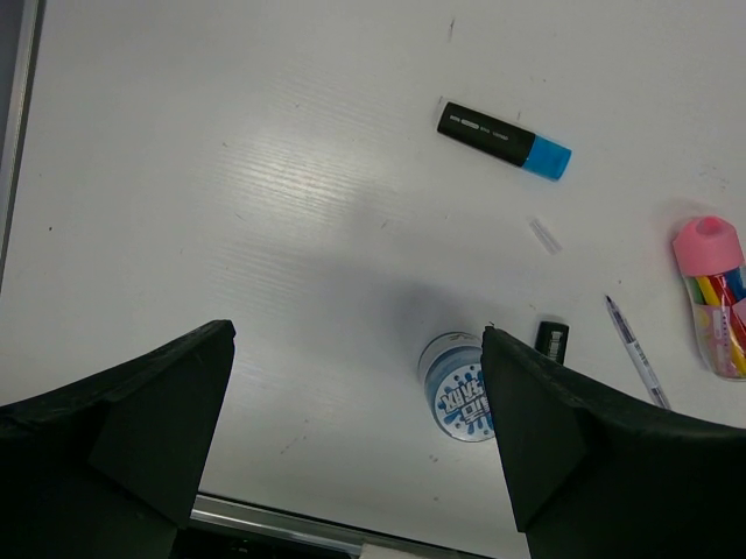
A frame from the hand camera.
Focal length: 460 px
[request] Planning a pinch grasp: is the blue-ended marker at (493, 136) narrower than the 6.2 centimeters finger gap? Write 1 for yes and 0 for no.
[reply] 1
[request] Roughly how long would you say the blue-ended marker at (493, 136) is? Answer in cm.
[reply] 10.5 centimeters.
